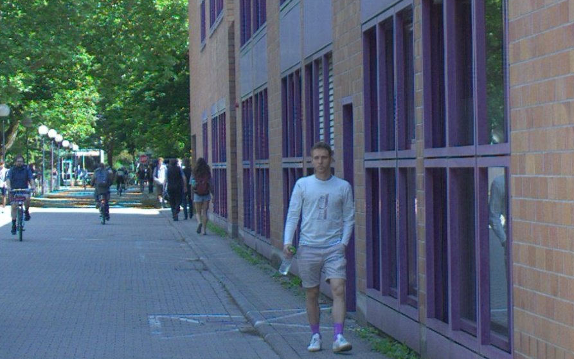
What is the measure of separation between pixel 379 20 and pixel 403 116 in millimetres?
1012

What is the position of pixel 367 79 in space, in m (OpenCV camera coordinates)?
(0.79, -0.98, 21.78)

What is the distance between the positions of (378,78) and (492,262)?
5097 mm

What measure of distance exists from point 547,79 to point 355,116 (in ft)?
36.0

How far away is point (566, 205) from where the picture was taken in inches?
454

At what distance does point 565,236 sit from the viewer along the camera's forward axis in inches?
456

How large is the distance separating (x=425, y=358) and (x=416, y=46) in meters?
2.54

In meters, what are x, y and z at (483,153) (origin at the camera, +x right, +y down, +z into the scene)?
(1.46, -0.19, 16.47)

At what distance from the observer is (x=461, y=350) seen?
15.5 m

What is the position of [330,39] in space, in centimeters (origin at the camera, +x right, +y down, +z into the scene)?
(50, -162, 2581)

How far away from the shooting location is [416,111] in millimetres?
18025

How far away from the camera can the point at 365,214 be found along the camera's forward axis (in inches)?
721

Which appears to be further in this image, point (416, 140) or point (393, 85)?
point (393, 85)

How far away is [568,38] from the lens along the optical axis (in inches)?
448

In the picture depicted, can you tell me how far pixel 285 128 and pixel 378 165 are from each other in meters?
14.6

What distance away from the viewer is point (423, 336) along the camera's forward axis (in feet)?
57.8

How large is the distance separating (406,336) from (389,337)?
121cm

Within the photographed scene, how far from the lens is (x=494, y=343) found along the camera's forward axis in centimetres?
1538

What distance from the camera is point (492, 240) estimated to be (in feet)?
49.7
